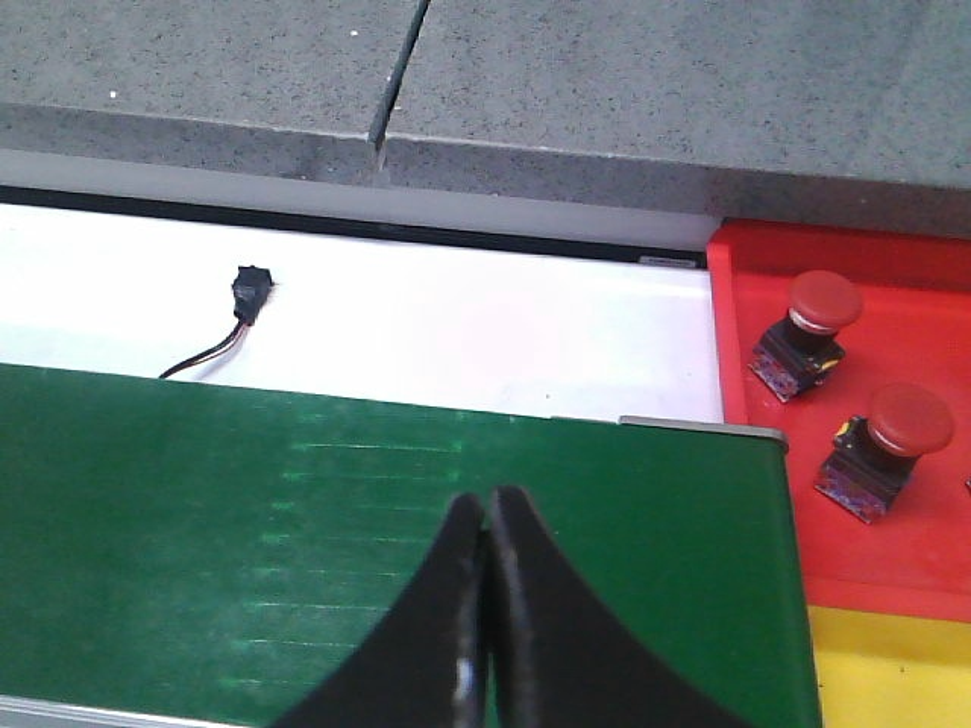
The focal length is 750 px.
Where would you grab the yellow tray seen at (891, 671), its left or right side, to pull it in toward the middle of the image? left
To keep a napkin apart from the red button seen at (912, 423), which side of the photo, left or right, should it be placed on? left
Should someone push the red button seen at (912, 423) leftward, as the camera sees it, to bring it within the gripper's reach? yes
